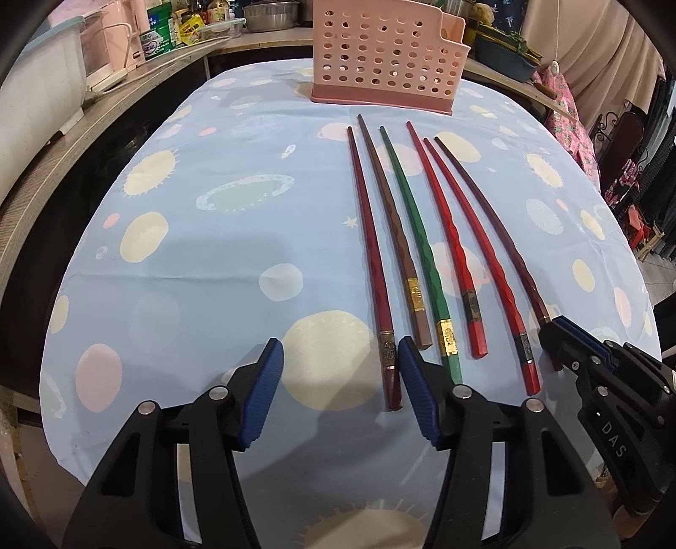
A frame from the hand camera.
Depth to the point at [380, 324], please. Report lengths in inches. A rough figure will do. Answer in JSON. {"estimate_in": 5}
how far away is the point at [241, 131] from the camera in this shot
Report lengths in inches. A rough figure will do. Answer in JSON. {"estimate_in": 9}
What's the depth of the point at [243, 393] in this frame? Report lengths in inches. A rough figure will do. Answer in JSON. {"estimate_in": 3}
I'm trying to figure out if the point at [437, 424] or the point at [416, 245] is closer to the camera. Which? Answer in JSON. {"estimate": "point at [437, 424]"}
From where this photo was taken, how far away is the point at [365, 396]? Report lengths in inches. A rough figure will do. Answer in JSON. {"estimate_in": 4}
